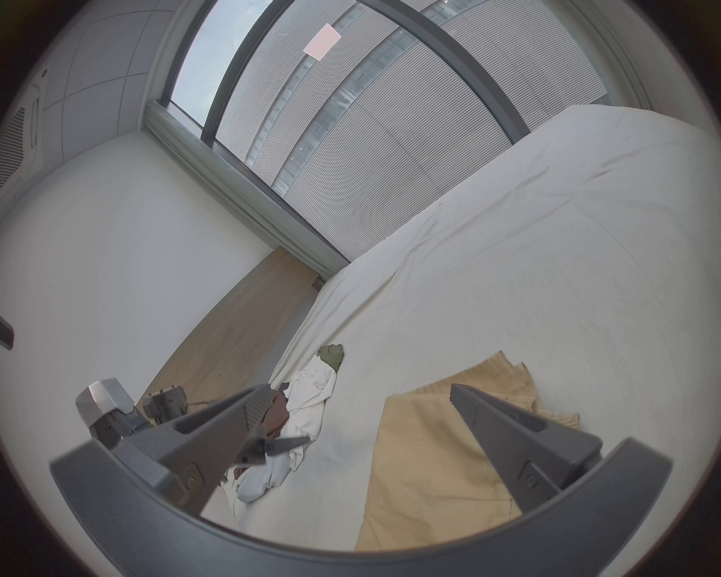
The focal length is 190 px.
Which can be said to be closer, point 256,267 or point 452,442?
point 452,442

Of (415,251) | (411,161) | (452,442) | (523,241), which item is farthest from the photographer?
(411,161)

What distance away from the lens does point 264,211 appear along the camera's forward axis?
1.207m

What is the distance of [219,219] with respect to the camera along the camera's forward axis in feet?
4.039

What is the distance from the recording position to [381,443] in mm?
242

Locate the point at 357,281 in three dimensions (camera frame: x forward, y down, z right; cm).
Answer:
(93.0, -3.7, -1.1)

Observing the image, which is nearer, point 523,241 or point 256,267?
point 523,241

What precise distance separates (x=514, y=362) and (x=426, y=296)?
26.5 cm

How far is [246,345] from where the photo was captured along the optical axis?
37.89 inches

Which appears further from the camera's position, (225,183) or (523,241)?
(225,183)

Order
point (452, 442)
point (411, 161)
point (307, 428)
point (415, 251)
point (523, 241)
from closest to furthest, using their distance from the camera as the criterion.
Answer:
point (452, 442) < point (523, 241) < point (307, 428) < point (415, 251) < point (411, 161)

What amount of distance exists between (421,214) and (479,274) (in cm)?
66.3

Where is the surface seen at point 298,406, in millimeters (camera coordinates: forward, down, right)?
(461, 310, -163)

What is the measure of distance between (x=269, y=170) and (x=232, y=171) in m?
0.262

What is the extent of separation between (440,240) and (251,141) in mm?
1459

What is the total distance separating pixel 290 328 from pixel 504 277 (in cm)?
118.2

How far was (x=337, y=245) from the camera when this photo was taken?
4.740 ft

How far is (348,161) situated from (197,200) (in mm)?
1178

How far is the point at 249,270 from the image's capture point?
125.6 centimetres

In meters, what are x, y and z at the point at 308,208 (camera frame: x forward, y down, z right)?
(1.327, -0.587, -0.373)

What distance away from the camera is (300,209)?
1.345m

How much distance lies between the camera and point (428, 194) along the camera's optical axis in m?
1.045

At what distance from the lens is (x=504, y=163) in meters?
0.575
